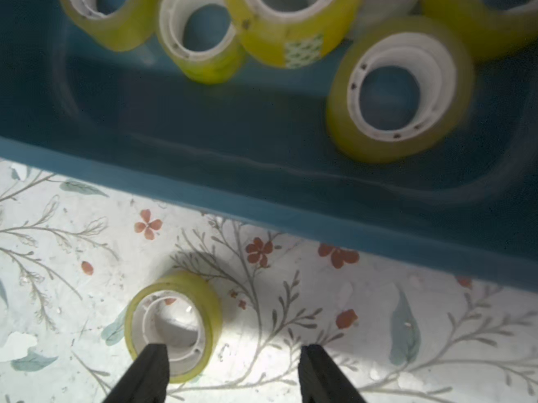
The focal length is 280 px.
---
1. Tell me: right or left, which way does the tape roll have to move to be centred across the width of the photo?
left
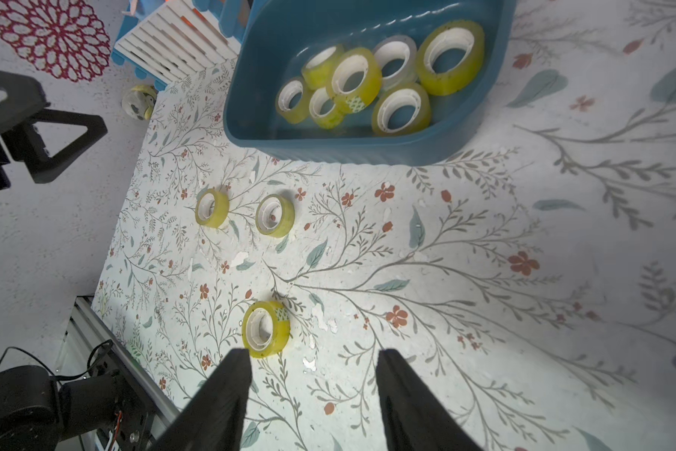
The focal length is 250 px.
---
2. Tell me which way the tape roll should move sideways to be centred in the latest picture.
left
